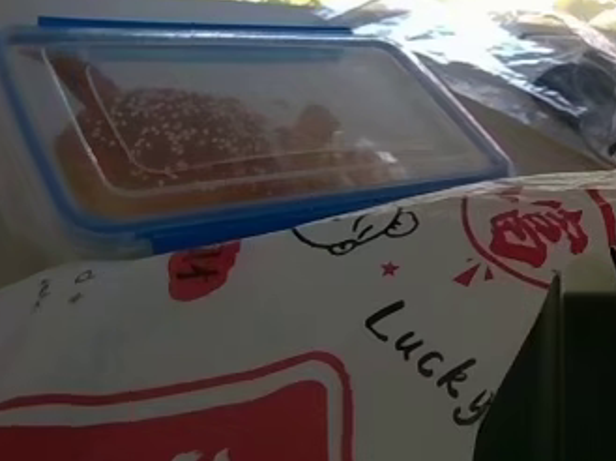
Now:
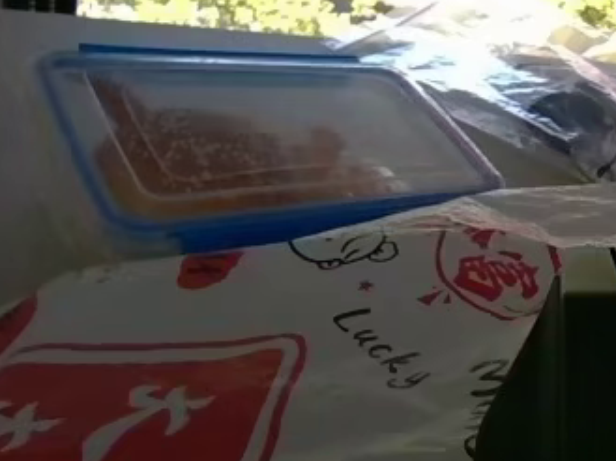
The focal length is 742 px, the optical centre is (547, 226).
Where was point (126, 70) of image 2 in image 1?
[91, 46]
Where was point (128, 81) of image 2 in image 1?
[93, 59]
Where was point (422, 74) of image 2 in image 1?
[420, 45]
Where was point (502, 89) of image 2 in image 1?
[506, 60]
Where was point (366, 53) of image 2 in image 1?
[360, 23]
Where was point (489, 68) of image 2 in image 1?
[492, 38]
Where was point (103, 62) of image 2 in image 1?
[65, 38]
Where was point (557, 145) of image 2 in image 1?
[565, 120]
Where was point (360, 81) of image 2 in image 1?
[354, 55]
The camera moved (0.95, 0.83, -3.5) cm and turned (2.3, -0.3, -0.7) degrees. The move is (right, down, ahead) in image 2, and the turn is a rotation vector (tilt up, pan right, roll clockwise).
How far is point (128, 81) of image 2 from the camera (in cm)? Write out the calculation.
In image 1: (93, 59)
Lens distortion: too large to triangulate
Estimated depth ≈ 36.0 cm
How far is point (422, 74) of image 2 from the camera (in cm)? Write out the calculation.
In image 1: (420, 45)
Lens distortion: small
Without the rotation = (420, 45) rotated by (-2.3, 0.3, 0.7) degrees = (427, 75)
Shift in x = 427 - 422 = 5 px, too small to triangulate
Estimated depth ≈ 59.4 cm
